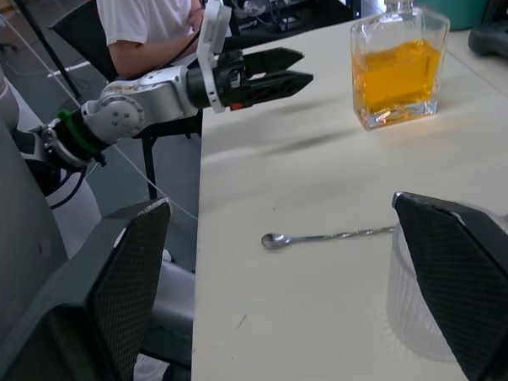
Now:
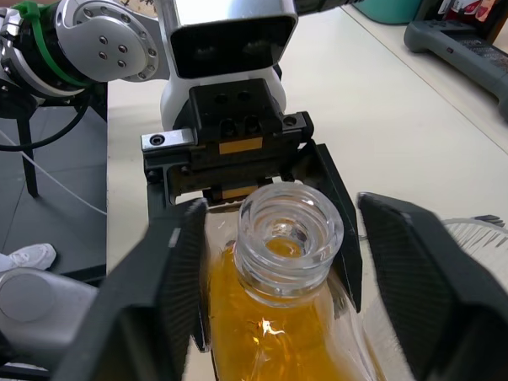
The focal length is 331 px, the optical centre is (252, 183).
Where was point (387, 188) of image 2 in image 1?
[428, 187]
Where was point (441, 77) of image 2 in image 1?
out of view
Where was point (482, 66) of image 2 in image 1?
out of view
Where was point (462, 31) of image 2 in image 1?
out of view
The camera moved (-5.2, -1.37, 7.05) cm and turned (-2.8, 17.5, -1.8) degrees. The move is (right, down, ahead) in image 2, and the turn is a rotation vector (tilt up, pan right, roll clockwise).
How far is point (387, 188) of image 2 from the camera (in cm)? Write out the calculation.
In image 1: (428, 187)
Lens distortion: small
Corrected for the turn = (428, 187) rotated by (2.8, -17.5, 1.8) degrees = (313, 175)
Shift in x = 313 − 387 = -74 px
Pixels from centre = 313 − 252 = 61 px
Depth = (focal length × move right − pixels from centre × move ahead) ÷ shift = (331 × (-5.2) − 61 × 7.05) ÷ (-74) = (-1721.2 − 430.05) ÷ (-74) = -2151.25 ÷ (-74) = 29.1 cm
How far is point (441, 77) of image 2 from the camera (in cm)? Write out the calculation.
In image 1: out of view, so can't triangulate
Estimated depth ≈ 43.2 cm
